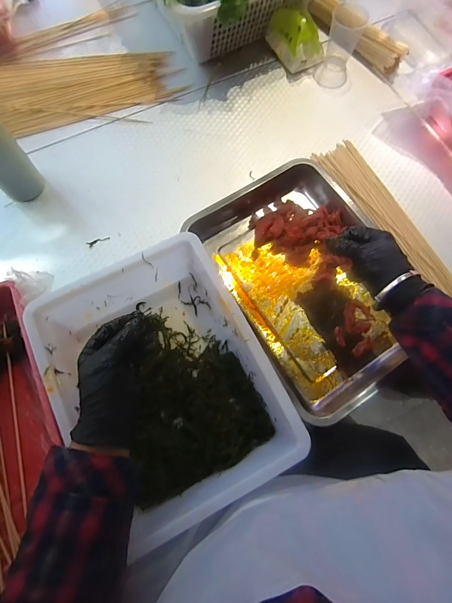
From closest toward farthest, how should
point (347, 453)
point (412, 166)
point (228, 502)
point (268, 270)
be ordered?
point (228, 502)
point (347, 453)
point (268, 270)
point (412, 166)

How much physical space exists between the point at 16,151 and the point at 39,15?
1.392 ft

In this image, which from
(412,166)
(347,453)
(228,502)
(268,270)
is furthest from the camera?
(412,166)

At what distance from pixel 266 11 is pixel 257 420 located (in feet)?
2.29

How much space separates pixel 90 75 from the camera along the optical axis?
2.023 feet

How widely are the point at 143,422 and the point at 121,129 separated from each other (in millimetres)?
506

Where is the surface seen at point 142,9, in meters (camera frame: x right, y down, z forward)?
(-0.173, -0.606, 0.673)

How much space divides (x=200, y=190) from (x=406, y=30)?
0.57 meters

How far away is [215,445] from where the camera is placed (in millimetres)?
413

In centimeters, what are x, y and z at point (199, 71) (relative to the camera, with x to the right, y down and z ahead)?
(-5.2, -44.9, 63.2)

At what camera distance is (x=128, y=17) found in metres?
0.67

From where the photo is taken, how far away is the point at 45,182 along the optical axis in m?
0.55

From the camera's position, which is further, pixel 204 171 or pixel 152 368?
pixel 204 171

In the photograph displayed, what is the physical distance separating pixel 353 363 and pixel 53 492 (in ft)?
1.31

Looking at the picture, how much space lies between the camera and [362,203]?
1.780 feet

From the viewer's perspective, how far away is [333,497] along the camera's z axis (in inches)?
10.37

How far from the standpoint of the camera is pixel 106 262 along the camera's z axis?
1.710ft

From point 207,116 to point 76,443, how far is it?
0.57m

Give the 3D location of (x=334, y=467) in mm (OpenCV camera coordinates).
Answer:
(138, 211, 410)

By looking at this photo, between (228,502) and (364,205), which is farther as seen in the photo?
(364,205)

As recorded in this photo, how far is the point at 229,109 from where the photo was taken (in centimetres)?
60.6

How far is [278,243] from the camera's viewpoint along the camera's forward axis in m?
0.52

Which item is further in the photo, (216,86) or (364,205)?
(216,86)
